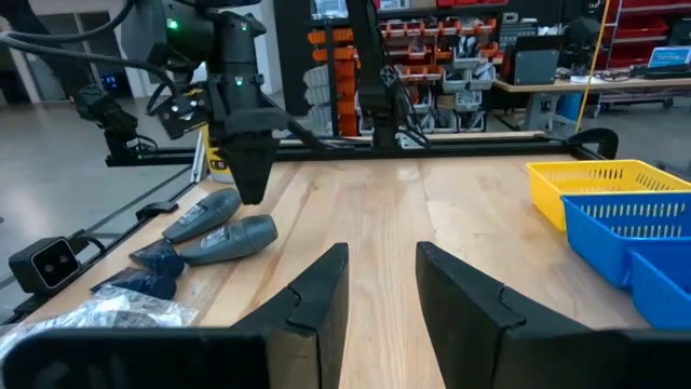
Question: How far am I from the blue tray near (620, 219), measured at the fingertips, in centimetres?
Answer: 41.1 centimeters

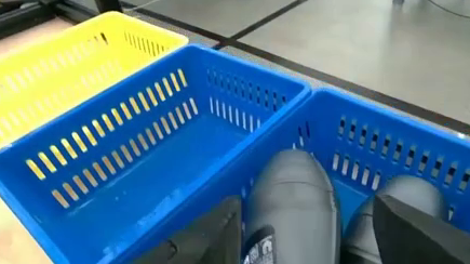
Question: How far am I from the yellow container near (5, 97), measured at the fingertips, in centimetres?
Answer: 27.8 centimeters

